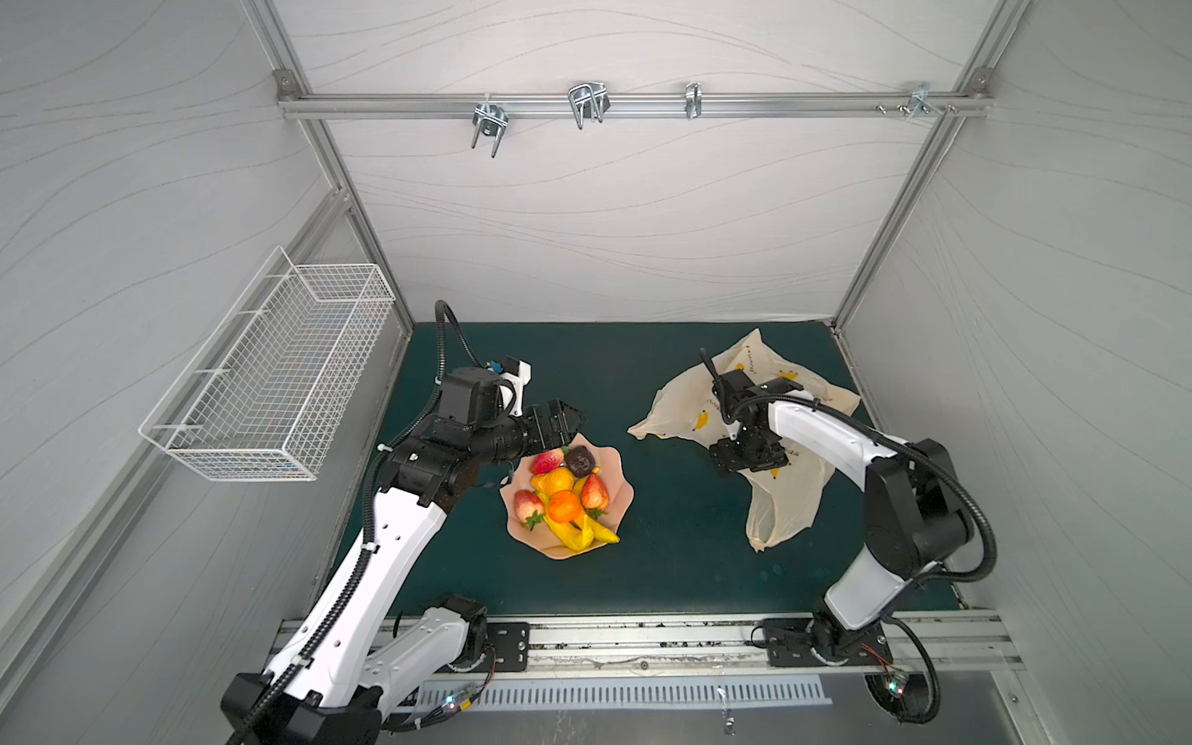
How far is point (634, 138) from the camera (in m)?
0.896
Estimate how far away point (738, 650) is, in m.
0.755
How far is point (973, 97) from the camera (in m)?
0.799
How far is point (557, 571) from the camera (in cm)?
80.4
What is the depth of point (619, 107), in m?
0.834
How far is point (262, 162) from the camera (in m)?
0.756
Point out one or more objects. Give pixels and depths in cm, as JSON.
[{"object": "orange fruit", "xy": [564, 506], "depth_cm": 83.0}, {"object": "dark brown mangosteen fruit", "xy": [580, 461], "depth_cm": 89.6}, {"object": "yellow mango fruit", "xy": [560, 480], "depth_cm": 87.9}, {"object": "red peach", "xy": [529, 507], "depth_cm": 83.9}, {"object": "small metal bracket", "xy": [693, 103], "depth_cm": 80.1}, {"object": "aluminium crossbar rail", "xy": [619, 103], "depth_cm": 80.8}]
